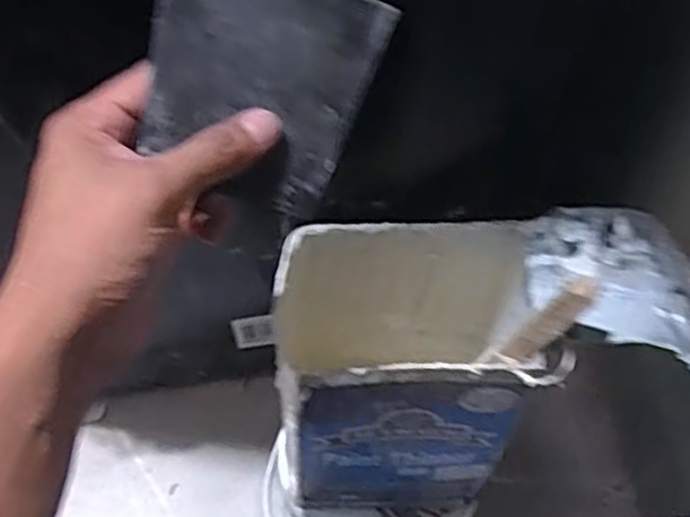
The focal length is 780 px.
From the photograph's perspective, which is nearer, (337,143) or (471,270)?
(337,143)

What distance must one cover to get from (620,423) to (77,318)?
756mm

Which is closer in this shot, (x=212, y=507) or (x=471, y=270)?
(x=471, y=270)

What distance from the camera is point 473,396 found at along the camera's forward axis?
1.567ft

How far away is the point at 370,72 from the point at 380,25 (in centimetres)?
2.1

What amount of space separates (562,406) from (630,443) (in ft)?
0.269

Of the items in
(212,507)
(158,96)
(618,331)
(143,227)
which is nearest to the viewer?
(143,227)

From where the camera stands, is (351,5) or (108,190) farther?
(351,5)

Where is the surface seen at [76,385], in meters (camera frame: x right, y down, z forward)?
(-0.103, 0.048, 0.295)

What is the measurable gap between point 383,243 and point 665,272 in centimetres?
17.3

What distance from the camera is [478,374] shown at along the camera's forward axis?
445 millimetres

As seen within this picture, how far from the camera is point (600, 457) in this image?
0.896 metres

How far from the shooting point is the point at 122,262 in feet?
0.940

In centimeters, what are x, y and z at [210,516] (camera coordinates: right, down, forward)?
(-14.4, 27.6, 83.4)

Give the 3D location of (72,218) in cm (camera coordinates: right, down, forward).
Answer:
(-10.4, -1.5, 29.3)

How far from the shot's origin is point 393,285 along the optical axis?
1.824ft

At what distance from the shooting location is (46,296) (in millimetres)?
283

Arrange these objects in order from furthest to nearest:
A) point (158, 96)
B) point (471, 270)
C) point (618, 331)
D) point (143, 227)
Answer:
point (471, 270) > point (618, 331) > point (158, 96) > point (143, 227)

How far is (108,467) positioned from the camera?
0.843 m

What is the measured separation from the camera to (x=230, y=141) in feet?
1.018

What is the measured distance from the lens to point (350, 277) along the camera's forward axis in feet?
1.818

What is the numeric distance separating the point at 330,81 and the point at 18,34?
0.310 m

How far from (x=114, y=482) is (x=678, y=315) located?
62.0 cm
